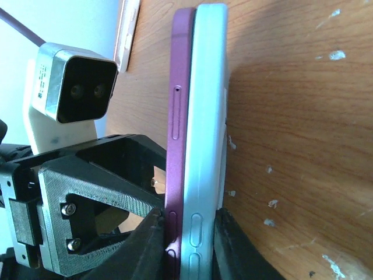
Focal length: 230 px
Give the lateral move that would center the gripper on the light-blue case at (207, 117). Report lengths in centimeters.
right by 0.6
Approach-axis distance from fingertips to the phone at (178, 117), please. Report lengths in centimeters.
0.5
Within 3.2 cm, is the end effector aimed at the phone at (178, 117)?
no
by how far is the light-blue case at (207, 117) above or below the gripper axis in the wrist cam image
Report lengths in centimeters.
up by 4.4
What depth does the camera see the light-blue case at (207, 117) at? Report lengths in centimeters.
7.8
